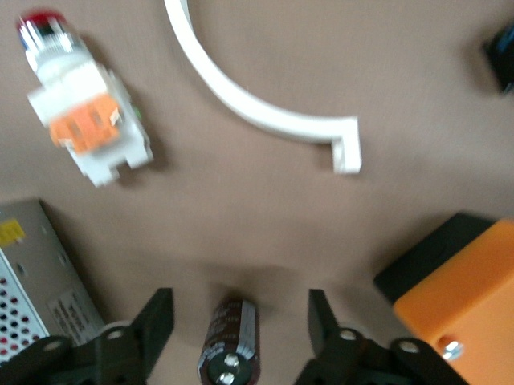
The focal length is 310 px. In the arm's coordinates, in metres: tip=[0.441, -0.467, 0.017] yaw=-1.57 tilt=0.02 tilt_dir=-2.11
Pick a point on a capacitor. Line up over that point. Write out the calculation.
Capacitor: at (229, 361)
Where the gripper would land: (240, 313)
Gap right in the picture ~ -0.004 m
Gap up in the picture ~ -0.009 m
Picture right, in the arm's axes = (cos(yaw), sin(yaw)) = (cos(-1.57), sin(-1.57)) = (0.001, -1.000)
Picture up, in the arm's axes = (-sin(yaw), cos(yaw)) = (1.000, 0.001)
Move = gap right * picture right + gap up * picture up = -0.004 * (0.001, -1.000) + (-0.009) * (1.000, 0.001) = (-0.009, 0.004) m
New position = tip + move = (0.441, -0.467) + (-0.009, 0.004) = (0.432, -0.463) m
Length of the move = sqrt((-0.009)**2 + 0.004**2) = 0.010 m
Lined up before the move (within 0.02 m)? 0.010 < 0.02, so yes
